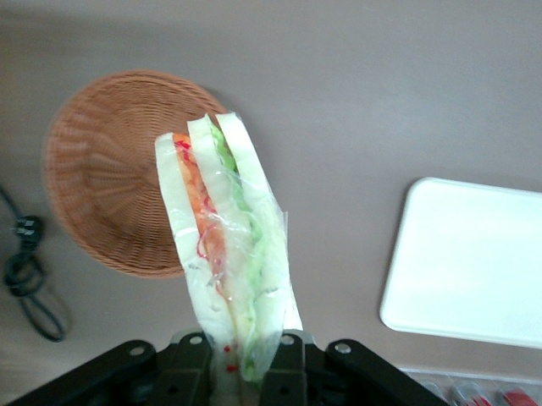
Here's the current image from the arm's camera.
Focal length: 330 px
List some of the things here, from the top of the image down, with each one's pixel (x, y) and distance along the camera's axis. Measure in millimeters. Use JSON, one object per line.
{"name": "brown wicker basket", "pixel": [101, 173], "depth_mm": 499}
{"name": "white rectangular tray", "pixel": [467, 264], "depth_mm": 539}
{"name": "black coiled cable", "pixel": [24, 276], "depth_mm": 541}

